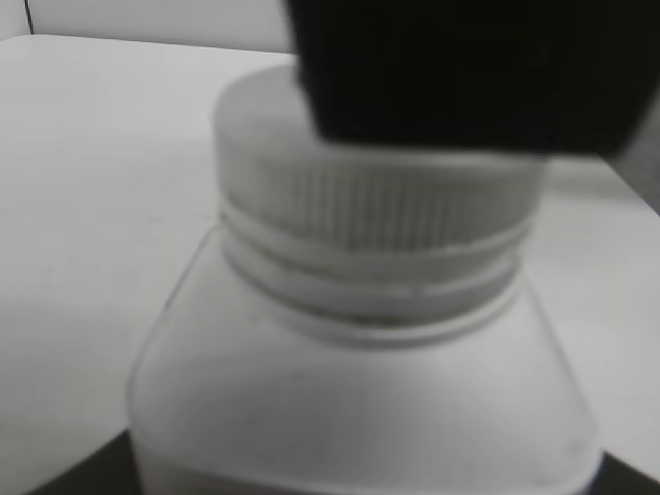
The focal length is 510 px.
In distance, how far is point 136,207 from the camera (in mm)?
279

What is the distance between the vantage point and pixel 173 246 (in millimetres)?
249

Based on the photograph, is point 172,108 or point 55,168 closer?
point 55,168

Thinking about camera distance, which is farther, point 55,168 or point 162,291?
point 55,168

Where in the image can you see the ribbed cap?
[382,196]

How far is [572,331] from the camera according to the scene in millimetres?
217

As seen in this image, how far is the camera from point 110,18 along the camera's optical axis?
0.613 meters

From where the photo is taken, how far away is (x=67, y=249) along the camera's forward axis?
241 mm

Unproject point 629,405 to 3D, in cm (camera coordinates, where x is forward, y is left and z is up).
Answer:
(18.4, -10.7, -6.3)

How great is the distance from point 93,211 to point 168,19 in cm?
42.3

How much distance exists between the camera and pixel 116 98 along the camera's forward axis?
0.435 metres

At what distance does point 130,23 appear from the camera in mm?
615

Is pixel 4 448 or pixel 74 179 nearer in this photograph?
pixel 4 448

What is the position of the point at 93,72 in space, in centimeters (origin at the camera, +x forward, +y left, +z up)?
(49.4, 22.8, 15.2)

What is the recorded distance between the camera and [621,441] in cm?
16.9

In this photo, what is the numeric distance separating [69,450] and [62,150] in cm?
24.4

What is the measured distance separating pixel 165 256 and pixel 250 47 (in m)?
0.445

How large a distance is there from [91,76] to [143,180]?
236mm
